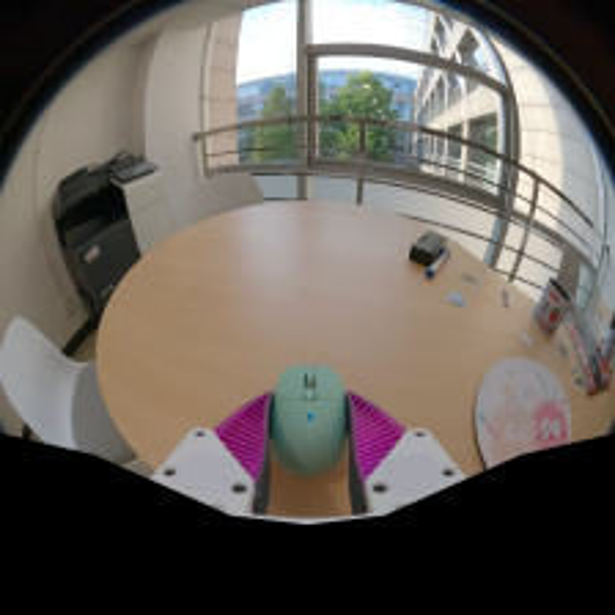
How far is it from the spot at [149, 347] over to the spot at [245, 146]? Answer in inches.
75.5 in.
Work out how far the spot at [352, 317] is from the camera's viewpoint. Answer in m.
0.309 m.
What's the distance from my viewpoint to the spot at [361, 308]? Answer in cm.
32.1 cm.
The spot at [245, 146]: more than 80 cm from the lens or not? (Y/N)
Y.
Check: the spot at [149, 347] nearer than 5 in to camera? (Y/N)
N.
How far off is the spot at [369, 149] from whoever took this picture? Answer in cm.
131.6 cm.
